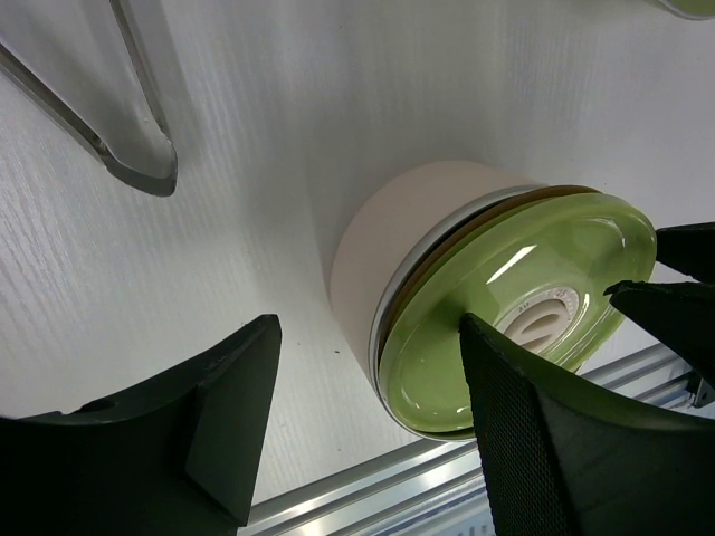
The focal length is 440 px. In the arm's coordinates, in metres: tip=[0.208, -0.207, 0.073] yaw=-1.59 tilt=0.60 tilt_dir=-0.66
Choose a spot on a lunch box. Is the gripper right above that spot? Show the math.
Lunch box: at (391, 240)
Where the gripper would land: (366, 324)
Gap right in the image ≈ 0.017 m
Gap up in the image ≈ 0.023 m
Image right, in the arm's axes = (cos(yaw), sin(yaw)) = (cos(-1.59), sin(-1.59)) = (-0.019, -1.000)
Image up, in the arm's axes = (-sin(yaw), cos(yaw)) = (1.000, -0.019)
Move = gap right × image right + gap up × image up = 0.017 × (-0.019, -1.000) + 0.023 × (1.000, -0.019) = (0.023, -0.017) m
Goal = tip + move = (0.208, -0.207) + (0.023, -0.017) = (0.231, -0.224) m
Distance to move = √(0.023² + (-0.017)²) = 0.029 m
Lined up (within 0.02 m)? 0.029 ≥ 0.02, so no
